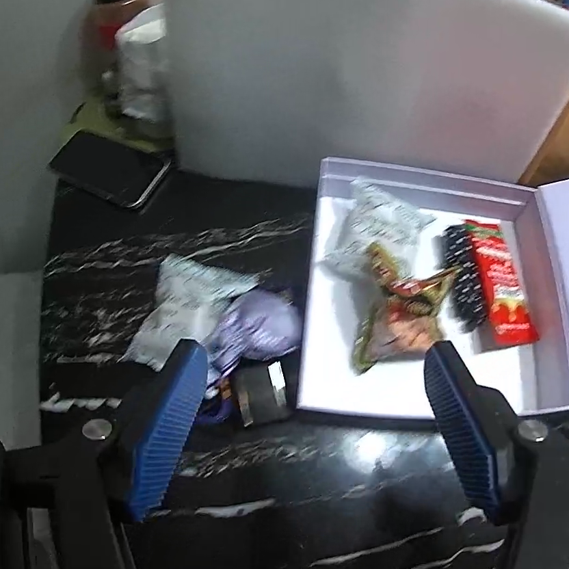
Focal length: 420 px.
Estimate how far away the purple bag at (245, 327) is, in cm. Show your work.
Physical size ≈ 5.0 cm
Endpoints: (235, 299), (259, 361)
Size in the image = √((259 − 235)² + (361 − 299)²) = 66 px
Distance = focal length × physical size ÷ size in the image = 420 × 5.0 ÷ 66 = 31.8 cm
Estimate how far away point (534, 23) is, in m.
0.25
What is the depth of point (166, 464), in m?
0.08
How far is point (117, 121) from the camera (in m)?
0.47
